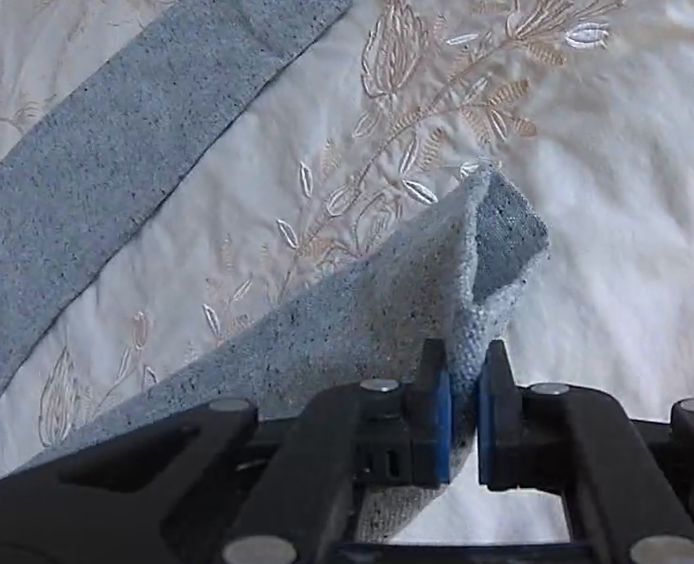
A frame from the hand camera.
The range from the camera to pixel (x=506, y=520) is 24.7 centimetres.
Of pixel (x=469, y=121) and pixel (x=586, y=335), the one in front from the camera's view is pixel (x=586, y=335).
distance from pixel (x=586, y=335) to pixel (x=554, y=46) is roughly 12.2 centimetres
